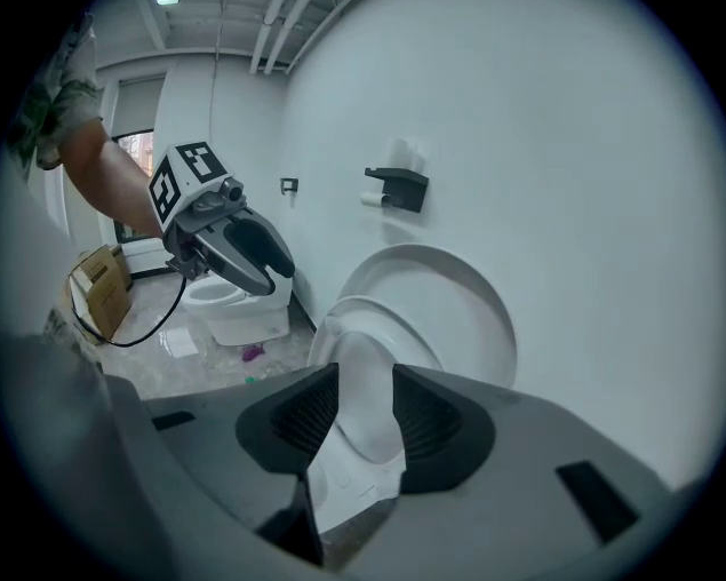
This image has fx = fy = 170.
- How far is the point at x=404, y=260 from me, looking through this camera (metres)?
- 0.29 m
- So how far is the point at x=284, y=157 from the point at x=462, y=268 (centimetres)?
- 213 cm
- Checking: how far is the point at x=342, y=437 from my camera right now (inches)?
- 16 in
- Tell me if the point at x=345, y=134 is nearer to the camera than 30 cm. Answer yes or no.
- no
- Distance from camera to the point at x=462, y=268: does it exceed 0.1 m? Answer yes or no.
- yes
